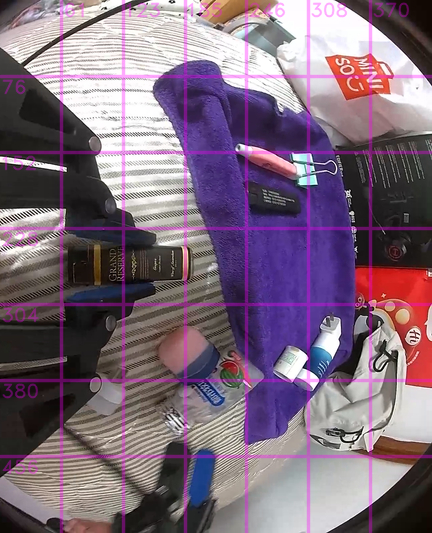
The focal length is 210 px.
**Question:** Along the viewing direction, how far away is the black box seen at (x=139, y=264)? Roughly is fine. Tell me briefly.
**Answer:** The depth is 4 inches.

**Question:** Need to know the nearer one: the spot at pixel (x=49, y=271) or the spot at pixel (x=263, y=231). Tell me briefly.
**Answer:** I'd say the spot at pixel (x=49, y=271).

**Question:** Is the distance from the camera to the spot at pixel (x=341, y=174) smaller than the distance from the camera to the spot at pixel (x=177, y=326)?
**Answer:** no

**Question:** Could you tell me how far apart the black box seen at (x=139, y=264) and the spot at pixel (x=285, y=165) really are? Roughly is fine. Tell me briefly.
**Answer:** Just about 6 inches.

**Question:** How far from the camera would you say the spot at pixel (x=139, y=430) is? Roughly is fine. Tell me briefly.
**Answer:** Looks like 5 inches.

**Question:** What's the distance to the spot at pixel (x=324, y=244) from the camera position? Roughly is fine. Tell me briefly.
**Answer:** I'd say 9 inches.

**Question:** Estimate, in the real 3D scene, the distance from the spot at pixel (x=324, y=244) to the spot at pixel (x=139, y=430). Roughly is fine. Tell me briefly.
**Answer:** They're about 12 inches apart.

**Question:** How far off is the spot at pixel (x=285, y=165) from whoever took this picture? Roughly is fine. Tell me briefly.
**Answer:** It's roughly 7 inches from the lens.

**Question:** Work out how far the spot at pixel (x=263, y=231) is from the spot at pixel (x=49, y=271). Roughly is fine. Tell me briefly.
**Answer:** Around 7 inches.

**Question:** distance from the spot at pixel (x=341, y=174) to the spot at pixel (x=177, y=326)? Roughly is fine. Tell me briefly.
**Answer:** They're about 14 inches apart.

